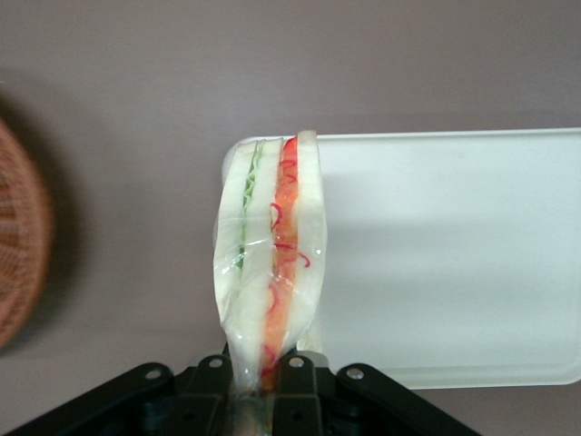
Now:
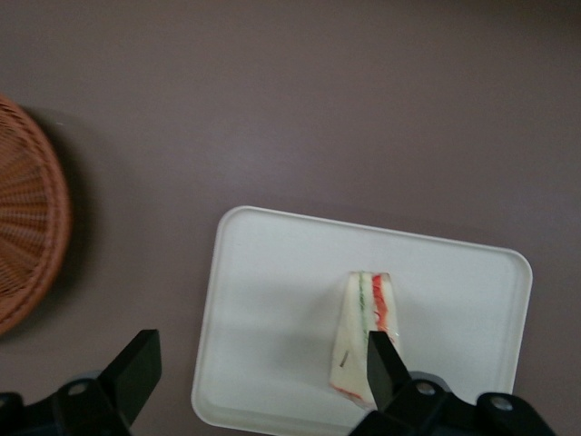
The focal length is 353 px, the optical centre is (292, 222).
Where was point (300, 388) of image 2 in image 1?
[356, 335]
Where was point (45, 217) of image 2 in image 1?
[12, 201]
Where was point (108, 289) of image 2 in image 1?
[115, 269]
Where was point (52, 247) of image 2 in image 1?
[31, 234]
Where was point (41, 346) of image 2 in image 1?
[58, 346]
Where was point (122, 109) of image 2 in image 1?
[69, 45]
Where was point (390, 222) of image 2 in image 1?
[432, 123]
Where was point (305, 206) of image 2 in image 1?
[325, 124]
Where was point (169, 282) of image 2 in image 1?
[182, 247]
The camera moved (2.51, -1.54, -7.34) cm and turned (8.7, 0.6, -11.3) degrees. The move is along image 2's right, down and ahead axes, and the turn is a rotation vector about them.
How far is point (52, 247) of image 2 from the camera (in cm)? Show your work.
Match in image 1: (31, 234)
Lens distortion: small
Without the rotation = (31, 234) rotated by (-8.7, -0.6, 11.3) degrees = (21, 235)
Parallax in x = 21 - 52 = -31 px
Pixels from centre = 21 - 292 = -271 px
Depth = (focal length * move right - pixels from centre * move ahead) / parallax = (353 * 2.51 - (-271) * (-7.34)) / (-31) = (886.03 - 1989.14) / (-31) = -1103.11 / (-31) = 35.6 cm
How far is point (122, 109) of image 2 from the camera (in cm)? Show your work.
Match in image 1: (69, 45)
Lens distortion: small
Without the rotation = (69, 45) rotated by (-8.7, -0.6, 11.3) degrees = (111, 70)
Parallax in y = 70 - 109 = -39 px
Pixels from centre = 70 - 222 = -152 px
Depth = (focal length * move down - pixels from centre * move ahead) / parallax = (353 * (-1.54) - (-152) * (-7.34)) / (-39) = (-543.62 - 1115.68) / (-39) = -1659.3 / (-39) = 42.5 cm
